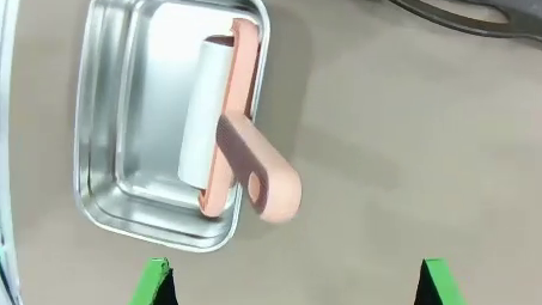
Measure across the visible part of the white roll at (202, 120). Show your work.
Real size ≈ 10.0 cm
Edges: (189, 185), (218, 43)
Size in pixels = √((218 - 189)² + (185 - 43)²) = 145 px
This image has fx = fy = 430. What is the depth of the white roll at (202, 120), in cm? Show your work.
Depth = focal length × real size / size in pixels = 430 × 10.0 / 145 = 29.7 cm
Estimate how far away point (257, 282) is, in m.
0.366
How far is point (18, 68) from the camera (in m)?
0.327
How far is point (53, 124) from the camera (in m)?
0.339
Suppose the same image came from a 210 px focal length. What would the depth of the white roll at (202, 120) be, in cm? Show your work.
Depth = focal length × real size / size in pixels = 210 × 10.0 / 145 = 14.5 cm
